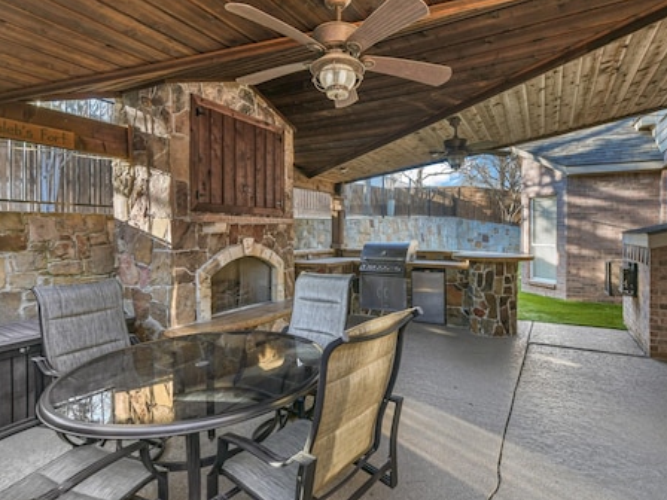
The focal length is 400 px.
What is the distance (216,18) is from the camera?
2.40 meters

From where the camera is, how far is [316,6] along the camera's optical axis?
2361 mm

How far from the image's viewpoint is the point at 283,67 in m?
2.47

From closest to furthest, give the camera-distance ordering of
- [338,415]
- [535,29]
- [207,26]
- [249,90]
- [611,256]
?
[338,415], [207,26], [535,29], [249,90], [611,256]

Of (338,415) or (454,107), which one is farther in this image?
(454,107)

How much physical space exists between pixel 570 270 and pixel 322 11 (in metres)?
7.80

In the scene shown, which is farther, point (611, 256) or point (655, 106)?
point (611, 256)

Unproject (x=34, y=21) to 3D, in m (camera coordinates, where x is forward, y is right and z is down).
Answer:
(2.24, -1.68, -1.29)

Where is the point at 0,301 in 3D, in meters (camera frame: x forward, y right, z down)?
(3.34, -2.70, 0.41)

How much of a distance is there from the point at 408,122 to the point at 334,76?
3250mm

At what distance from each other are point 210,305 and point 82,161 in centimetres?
175

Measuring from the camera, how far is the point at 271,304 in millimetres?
4553

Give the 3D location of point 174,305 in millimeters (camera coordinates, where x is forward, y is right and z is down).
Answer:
(3517, -1367, 476)

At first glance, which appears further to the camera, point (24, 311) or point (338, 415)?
point (24, 311)

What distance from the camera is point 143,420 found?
5.52 feet

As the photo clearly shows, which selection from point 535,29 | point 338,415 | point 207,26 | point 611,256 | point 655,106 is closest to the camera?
point 338,415

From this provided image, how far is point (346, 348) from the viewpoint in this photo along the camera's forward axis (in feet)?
4.92

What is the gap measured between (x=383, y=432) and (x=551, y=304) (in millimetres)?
6109

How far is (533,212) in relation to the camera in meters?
9.24

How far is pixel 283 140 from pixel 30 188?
97.7 inches

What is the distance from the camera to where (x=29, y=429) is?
3.04 meters

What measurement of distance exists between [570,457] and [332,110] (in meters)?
3.97

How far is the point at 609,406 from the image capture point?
333cm
